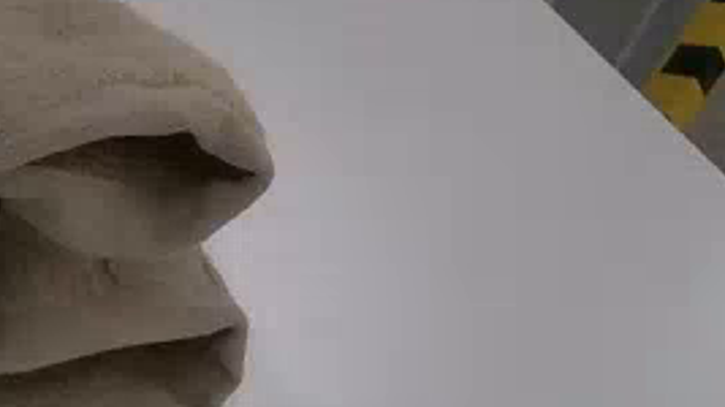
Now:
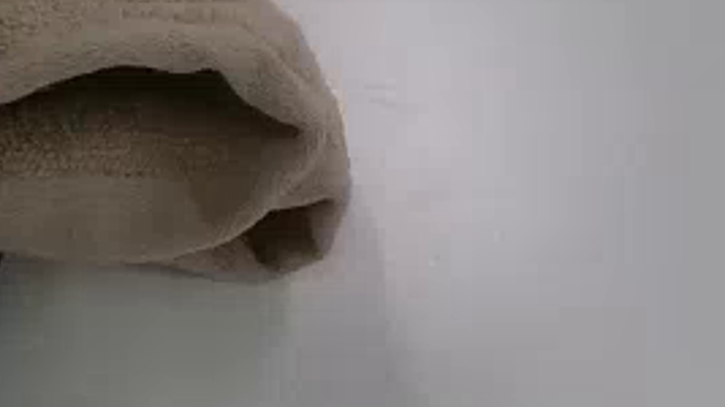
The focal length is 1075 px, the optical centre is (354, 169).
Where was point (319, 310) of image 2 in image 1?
out of view
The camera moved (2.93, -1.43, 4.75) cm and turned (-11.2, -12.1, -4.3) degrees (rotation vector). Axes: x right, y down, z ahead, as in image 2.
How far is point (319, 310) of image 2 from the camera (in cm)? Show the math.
Same point in image 1: out of view, so can't triangulate
Depth by eye ≈ 21.9 cm
